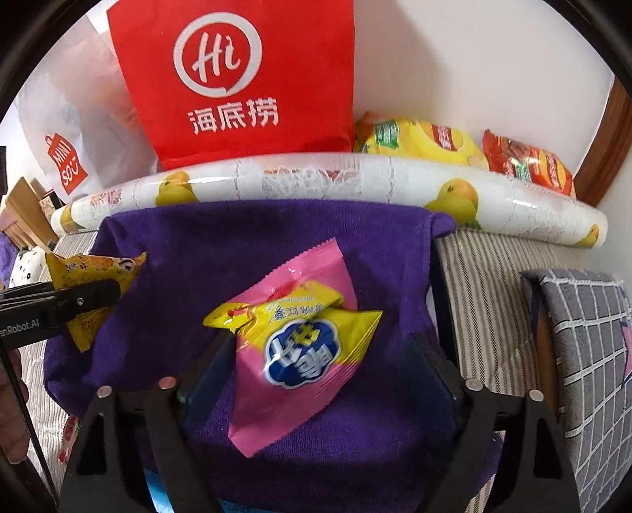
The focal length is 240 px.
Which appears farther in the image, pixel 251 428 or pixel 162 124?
pixel 162 124

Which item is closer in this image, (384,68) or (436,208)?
(436,208)

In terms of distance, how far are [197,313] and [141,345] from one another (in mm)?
61

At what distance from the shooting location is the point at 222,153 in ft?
0.71

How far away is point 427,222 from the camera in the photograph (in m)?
0.16

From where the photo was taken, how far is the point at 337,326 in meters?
0.12

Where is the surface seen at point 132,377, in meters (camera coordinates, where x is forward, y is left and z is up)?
(0.133, 0.148, -0.085)

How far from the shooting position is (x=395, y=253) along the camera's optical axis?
171 mm

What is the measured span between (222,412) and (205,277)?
108 mm

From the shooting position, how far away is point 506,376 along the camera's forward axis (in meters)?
0.14

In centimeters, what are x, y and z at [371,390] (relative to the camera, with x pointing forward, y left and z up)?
(13.5, -3.1, -7.5)

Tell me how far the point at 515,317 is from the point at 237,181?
0.27m

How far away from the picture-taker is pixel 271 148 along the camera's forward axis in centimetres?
21.0

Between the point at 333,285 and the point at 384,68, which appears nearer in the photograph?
the point at 333,285

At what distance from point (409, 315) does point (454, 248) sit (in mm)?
94

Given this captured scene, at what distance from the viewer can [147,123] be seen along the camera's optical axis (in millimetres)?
177

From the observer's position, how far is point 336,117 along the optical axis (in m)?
0.18

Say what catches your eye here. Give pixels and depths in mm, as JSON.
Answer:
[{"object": "purple towel", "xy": [245, 245], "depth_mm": 196}, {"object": "red paper bag", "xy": [237, 79], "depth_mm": 149}]
